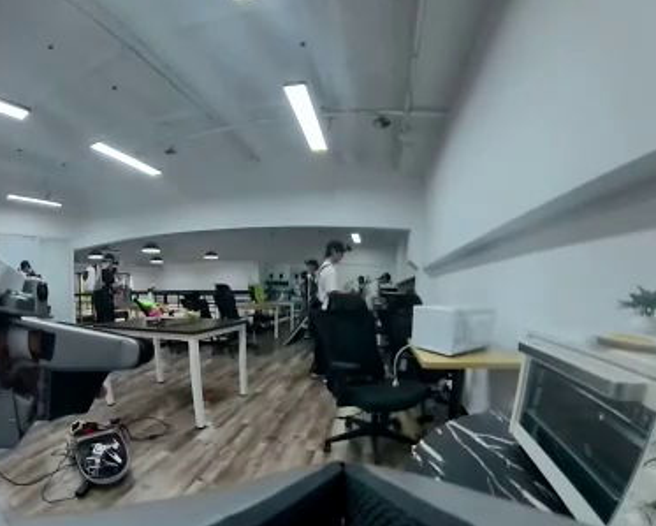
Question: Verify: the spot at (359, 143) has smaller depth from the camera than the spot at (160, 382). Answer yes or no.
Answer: no

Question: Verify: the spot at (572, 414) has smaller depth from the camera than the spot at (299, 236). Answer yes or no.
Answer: yes

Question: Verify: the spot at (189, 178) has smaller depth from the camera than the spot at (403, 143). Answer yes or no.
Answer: no

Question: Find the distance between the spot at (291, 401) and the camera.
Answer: 7.4 ft

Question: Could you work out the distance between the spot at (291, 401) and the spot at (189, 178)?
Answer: 15.1 ft

